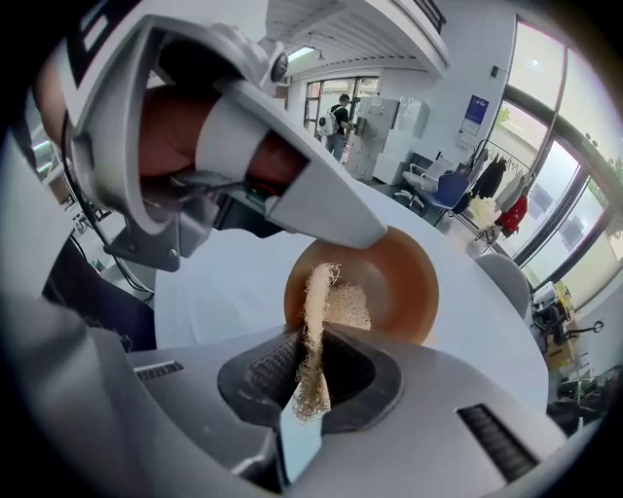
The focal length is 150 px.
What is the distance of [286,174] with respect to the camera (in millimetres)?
60

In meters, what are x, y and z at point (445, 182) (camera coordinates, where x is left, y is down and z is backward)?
(-1.676, -0.871, -1.410)

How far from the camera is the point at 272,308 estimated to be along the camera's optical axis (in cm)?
19.5

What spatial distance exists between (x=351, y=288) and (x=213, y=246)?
27.3 cm

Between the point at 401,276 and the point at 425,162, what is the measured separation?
3084mm

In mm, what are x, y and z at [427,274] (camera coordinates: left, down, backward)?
(-96, 21, -106)

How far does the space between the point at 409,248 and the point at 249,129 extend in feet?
0.438

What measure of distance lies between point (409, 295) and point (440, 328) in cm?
17.0

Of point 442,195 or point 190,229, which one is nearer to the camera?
point 190,229

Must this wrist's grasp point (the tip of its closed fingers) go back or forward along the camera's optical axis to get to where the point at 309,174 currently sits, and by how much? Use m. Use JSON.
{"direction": "back", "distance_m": 0.048}

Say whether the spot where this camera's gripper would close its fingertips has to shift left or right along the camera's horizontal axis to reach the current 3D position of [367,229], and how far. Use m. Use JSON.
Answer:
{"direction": "right", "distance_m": 0.043}

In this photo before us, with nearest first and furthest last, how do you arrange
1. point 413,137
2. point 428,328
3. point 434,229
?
point 428,328
point 434,229
point 413,137

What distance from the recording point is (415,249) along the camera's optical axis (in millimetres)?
110

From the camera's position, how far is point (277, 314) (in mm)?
191

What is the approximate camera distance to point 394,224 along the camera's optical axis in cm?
35.6

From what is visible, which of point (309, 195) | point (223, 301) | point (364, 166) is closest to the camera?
point (309, 195)

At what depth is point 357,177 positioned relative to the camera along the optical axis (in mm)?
3116

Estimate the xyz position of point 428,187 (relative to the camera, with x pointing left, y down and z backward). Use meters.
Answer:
(-1.597, -0.883, -1.656)

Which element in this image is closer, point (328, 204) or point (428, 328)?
point (328, 204)

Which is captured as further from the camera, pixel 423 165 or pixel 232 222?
pixel 423 165

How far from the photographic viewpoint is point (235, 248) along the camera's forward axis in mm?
258

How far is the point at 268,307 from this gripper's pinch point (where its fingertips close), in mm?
111

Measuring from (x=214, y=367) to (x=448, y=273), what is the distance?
44.8 centimetres

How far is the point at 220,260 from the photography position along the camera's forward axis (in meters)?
0.237

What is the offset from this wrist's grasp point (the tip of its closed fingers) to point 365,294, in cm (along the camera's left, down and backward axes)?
(-4.7, -1.8, -0.3)

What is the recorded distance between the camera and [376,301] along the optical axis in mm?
108

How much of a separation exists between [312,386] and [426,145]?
136.06 inches
